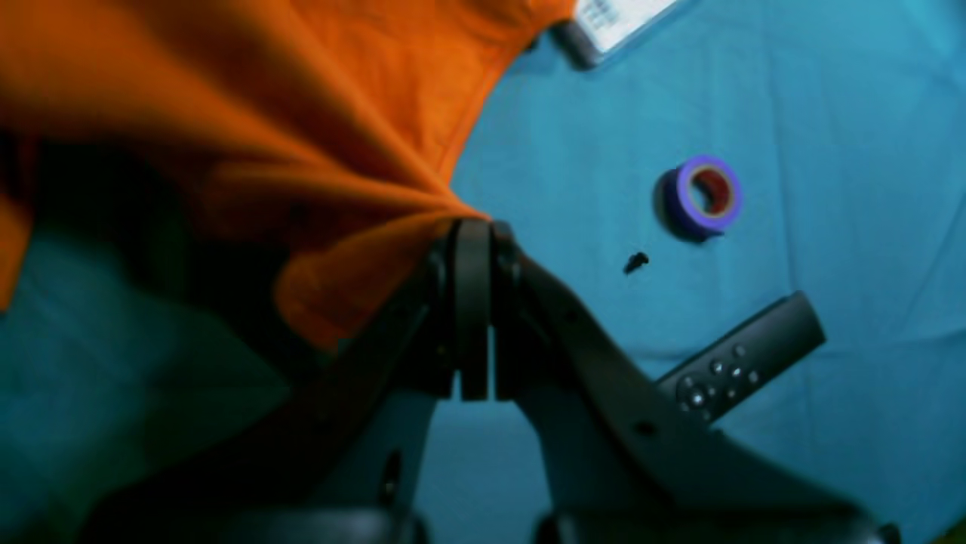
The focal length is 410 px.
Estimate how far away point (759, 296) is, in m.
0.296
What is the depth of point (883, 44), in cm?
38.0
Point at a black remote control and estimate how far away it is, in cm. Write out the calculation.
Pixel: (743, 366)
Endpoints: (727, 333), (762, 386)
Apparent size = √((762 − 727)² + (386 − 333)²) = 64 px
Physical size ≈ 4.2 cm
Distance from the camera = focal length × physical size / apparent size = 410 × 4.2 / 64 = 26.9 cm
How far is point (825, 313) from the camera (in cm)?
31.0
